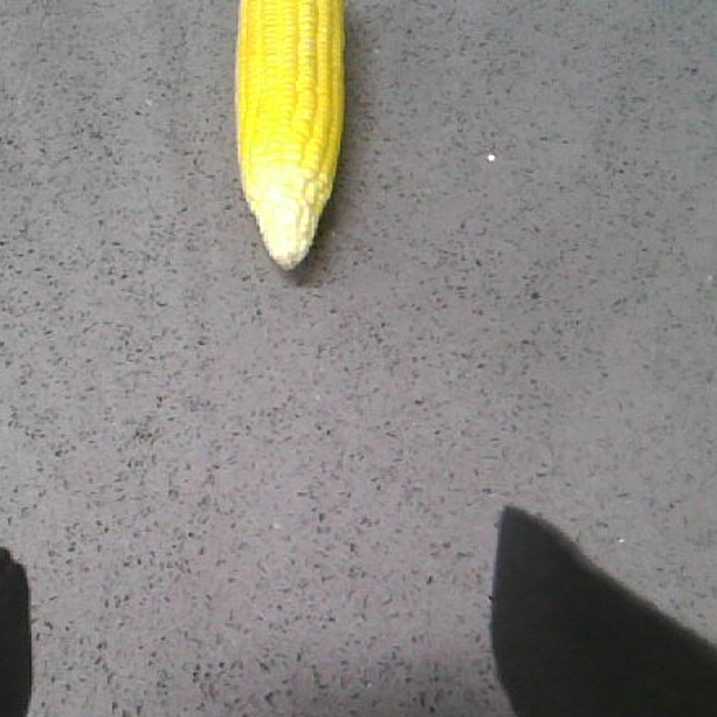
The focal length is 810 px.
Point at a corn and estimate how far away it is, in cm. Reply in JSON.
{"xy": [291, 40], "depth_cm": 35.3}
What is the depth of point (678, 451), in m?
0.296
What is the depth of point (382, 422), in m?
0.303
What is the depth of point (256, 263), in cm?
34.5
